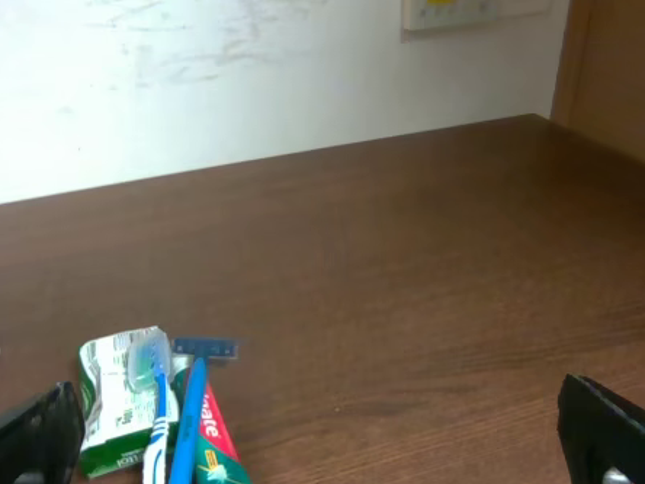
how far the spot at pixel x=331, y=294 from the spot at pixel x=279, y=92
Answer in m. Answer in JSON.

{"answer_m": 0.312}

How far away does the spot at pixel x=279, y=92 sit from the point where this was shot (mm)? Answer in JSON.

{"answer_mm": 589}

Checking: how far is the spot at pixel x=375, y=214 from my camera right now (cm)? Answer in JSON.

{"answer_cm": 49.4}

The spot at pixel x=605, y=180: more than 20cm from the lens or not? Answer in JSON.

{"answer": true}

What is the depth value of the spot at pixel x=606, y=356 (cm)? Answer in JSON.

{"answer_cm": 32.2}

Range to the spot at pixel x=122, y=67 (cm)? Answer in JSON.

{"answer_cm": 51.9}

